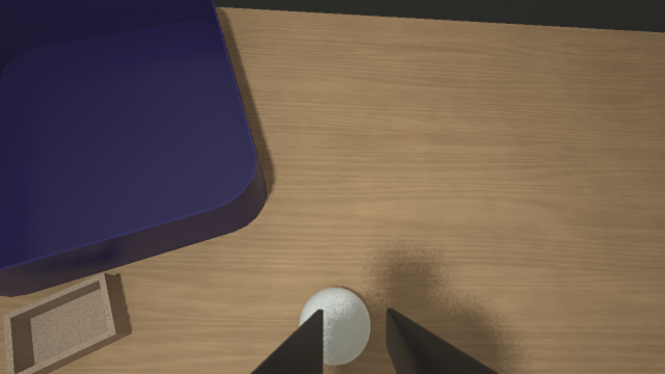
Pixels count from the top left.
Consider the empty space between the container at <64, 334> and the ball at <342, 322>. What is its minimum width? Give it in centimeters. 14.3
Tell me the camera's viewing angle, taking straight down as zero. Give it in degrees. 25
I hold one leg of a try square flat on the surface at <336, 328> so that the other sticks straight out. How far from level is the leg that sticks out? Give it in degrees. 83
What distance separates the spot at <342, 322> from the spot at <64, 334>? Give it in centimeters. 23.2
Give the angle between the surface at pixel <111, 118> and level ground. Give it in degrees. 0
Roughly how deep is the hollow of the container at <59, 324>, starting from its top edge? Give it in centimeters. 1.9
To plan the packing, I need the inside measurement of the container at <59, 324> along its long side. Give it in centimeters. 6.5
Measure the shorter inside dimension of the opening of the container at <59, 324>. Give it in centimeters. 4.3
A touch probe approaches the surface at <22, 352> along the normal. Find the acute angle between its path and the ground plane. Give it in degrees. 0
